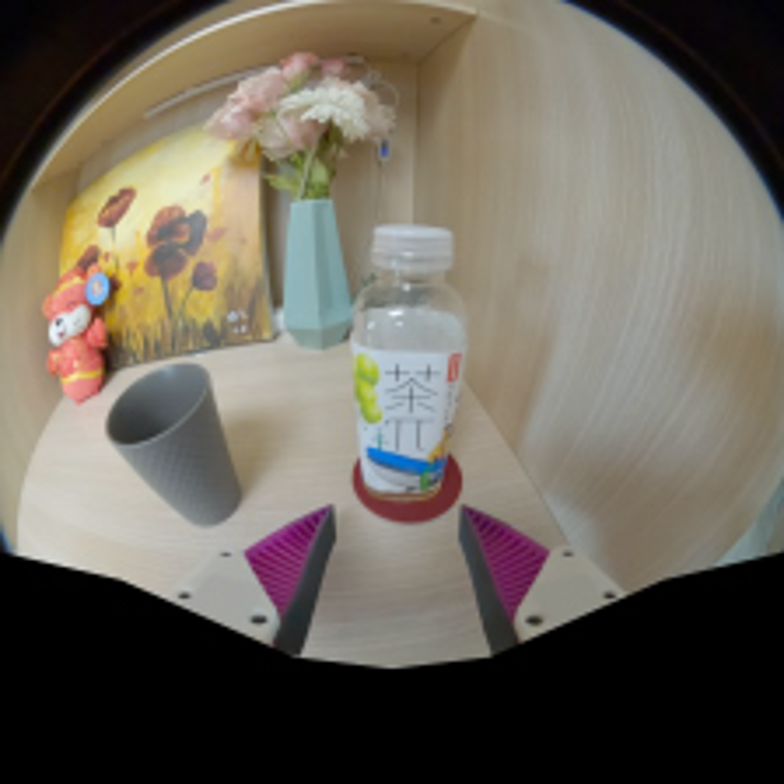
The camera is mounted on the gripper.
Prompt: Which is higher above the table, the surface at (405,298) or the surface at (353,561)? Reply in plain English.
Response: The surface at (405,298) is higher.

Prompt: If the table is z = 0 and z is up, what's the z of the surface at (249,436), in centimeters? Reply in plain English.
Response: It's 0.0 cm up.

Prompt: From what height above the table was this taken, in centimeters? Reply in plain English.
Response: It's 20.2 cm up.

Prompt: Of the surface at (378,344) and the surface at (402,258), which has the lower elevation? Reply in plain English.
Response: It's the surface at (378,344).

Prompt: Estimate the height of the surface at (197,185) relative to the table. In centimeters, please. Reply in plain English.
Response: Its height is 26.7 cm.

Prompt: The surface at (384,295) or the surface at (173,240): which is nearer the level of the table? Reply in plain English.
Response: The surface at (384,295) is lower.

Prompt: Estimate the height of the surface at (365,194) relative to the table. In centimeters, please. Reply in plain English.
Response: It's 21.0 cm up.

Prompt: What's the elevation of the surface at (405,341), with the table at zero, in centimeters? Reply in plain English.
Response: Its height is 13.8 cm.

